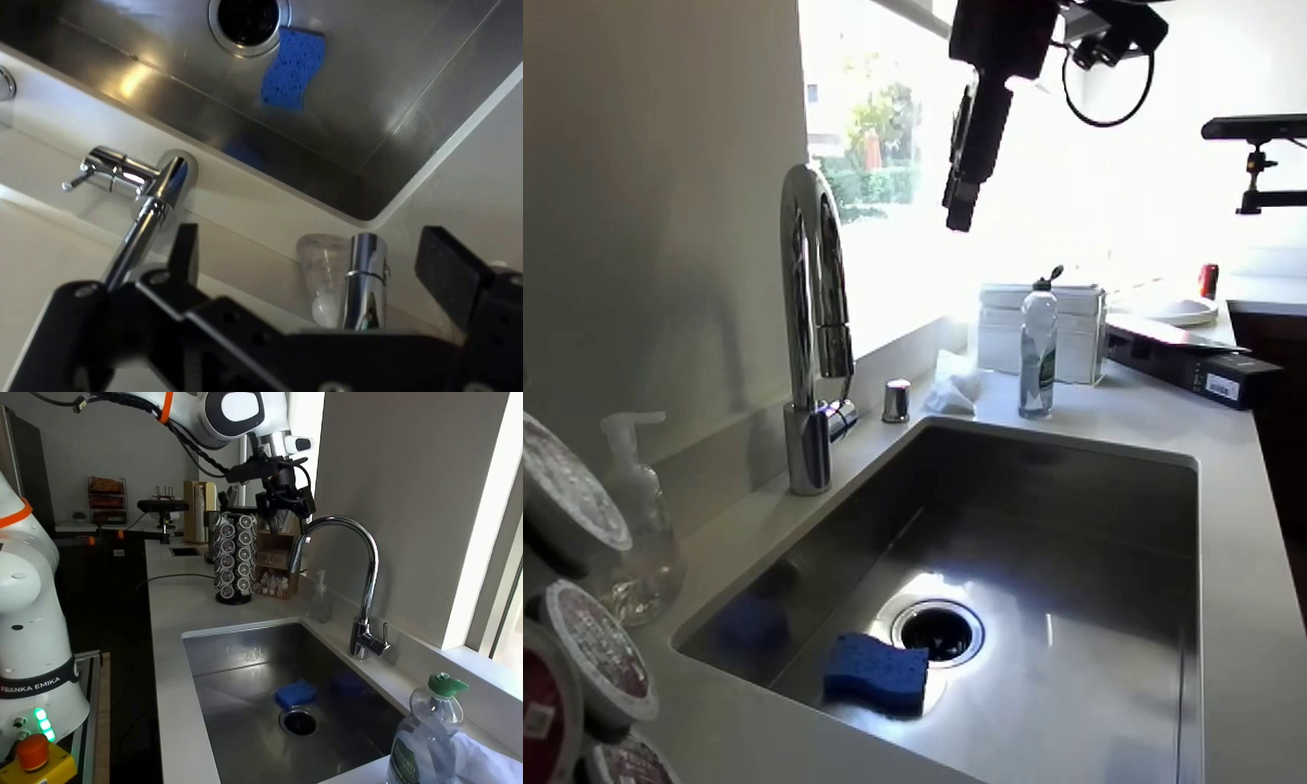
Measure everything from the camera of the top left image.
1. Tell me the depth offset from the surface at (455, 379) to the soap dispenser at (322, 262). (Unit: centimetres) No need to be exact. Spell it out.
forty-eight centimetres
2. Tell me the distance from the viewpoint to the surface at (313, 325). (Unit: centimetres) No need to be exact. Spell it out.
fifty-four centimetres
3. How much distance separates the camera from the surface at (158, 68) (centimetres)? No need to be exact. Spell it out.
sixty-two centimetres
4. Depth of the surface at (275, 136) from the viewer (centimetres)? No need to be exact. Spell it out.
sixty-seven centimetres
